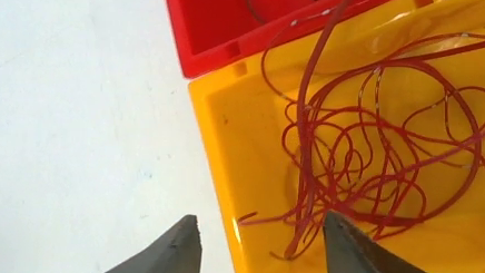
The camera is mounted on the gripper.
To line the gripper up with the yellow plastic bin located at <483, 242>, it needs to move 10 centimetres to the right.
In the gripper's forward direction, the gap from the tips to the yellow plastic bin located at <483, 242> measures 2 centimetres.
